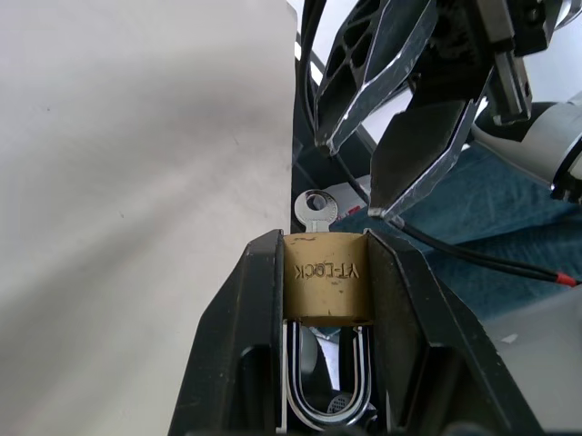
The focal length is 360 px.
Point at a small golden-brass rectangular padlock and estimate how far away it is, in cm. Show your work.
Pixel: (326, 291)
Edge pixels: (327, 232), (327, 325)
Size in pixels = 325 - 232 = 93 px
True size ≈ 2.4 cm
Distance from the camera = focal length * true size / size in pixels = 360 * 2.4 / 93 = 9.3 cm
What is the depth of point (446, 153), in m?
0.12
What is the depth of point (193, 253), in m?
0.23
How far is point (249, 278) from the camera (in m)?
0.08
